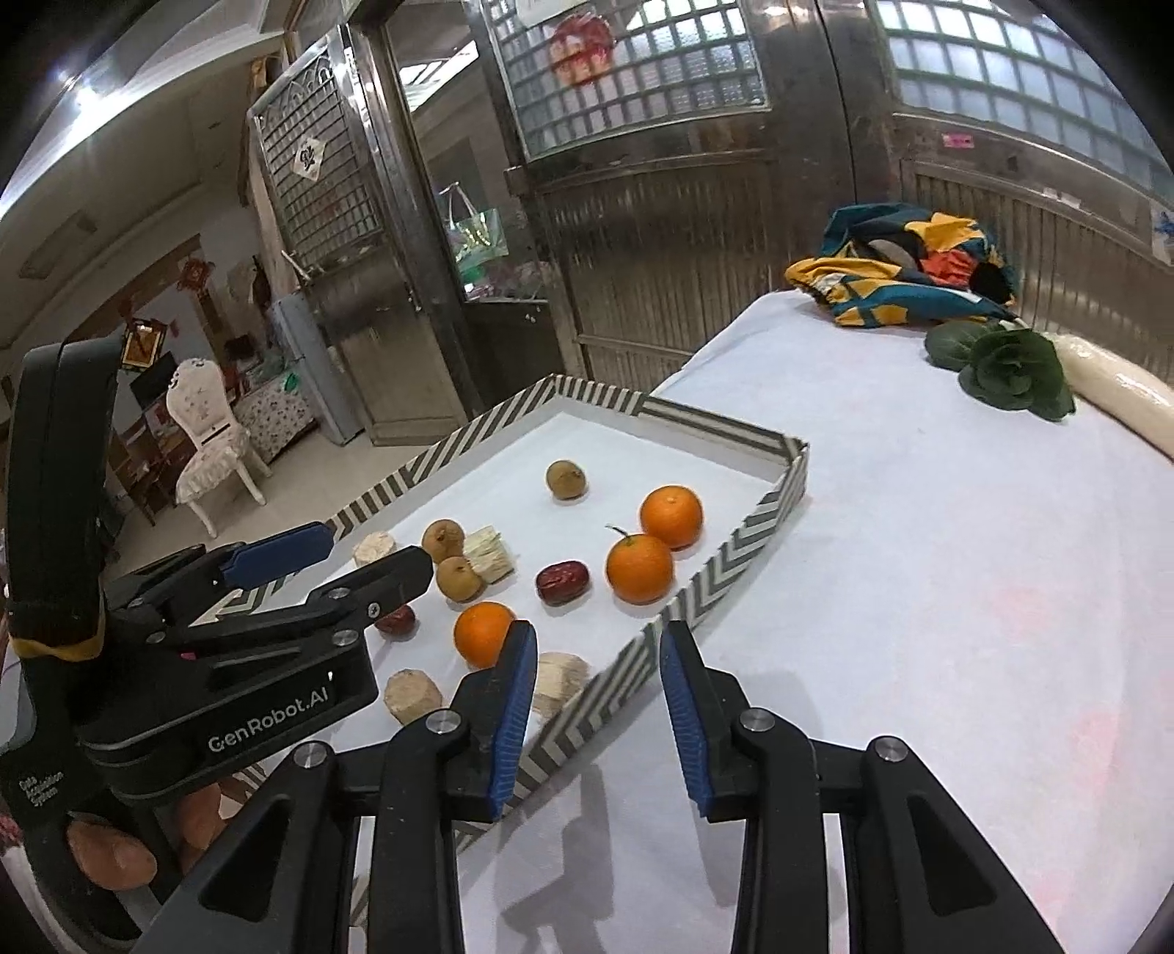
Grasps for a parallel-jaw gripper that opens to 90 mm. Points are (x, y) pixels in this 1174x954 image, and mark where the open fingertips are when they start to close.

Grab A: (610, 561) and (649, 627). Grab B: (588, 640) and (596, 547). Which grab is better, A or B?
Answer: A

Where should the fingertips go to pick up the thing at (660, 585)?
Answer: [[591, 597], [694, 572]]

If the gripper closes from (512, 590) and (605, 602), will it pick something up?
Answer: No

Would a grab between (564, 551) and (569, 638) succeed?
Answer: Yes

